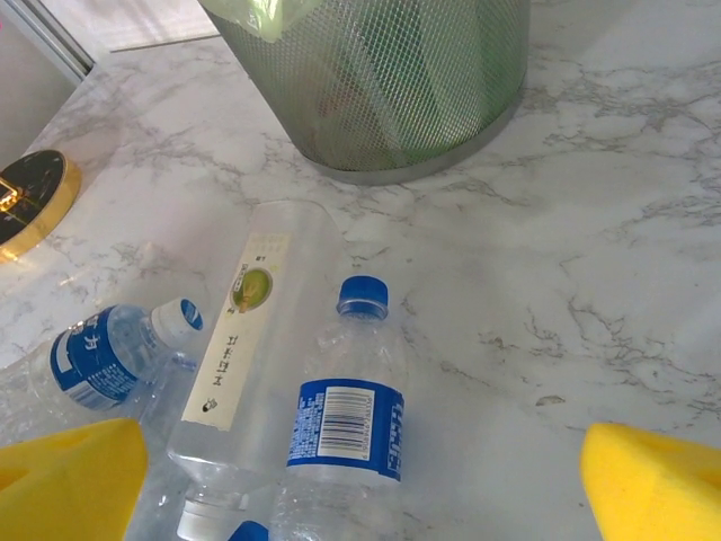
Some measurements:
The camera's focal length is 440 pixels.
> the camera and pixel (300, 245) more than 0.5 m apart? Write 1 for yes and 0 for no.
0
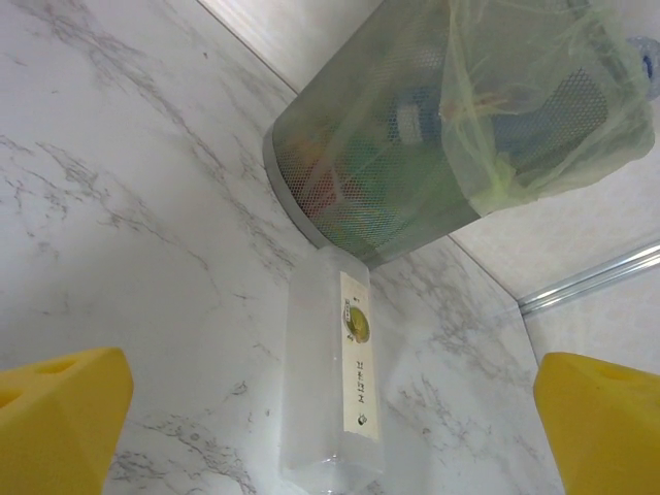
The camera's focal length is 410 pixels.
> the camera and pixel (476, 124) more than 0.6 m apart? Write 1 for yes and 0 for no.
0
